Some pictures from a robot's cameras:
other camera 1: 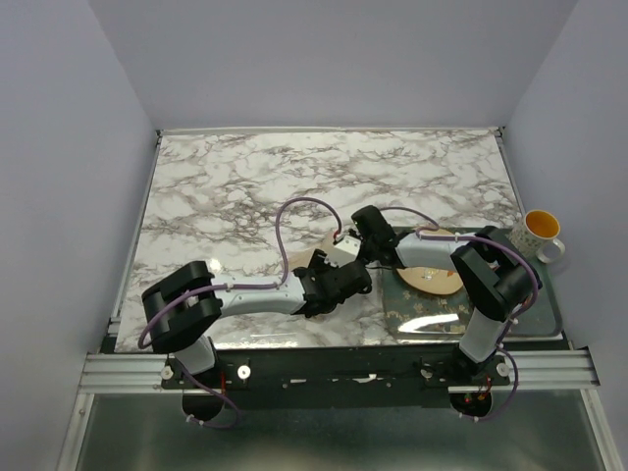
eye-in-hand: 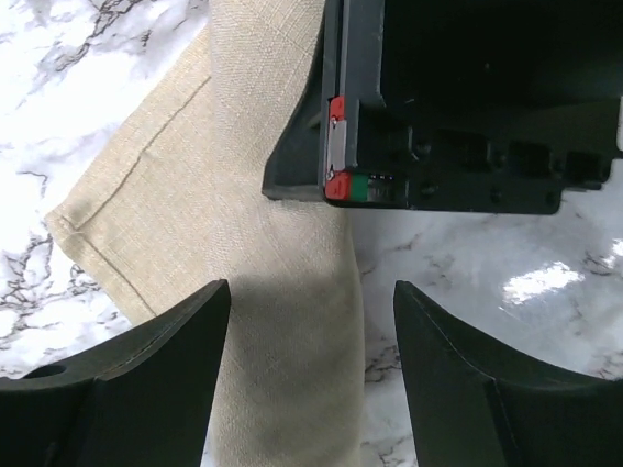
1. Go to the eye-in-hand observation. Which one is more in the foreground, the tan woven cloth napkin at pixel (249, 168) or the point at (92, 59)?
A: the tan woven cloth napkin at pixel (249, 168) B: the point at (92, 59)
A
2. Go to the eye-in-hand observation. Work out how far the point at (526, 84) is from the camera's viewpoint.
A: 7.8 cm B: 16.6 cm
A
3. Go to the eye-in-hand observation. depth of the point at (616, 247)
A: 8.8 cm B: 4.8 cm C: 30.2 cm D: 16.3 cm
D
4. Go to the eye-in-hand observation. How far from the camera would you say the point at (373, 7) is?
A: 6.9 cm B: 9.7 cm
A
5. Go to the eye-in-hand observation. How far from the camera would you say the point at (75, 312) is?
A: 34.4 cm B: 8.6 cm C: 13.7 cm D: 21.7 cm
D
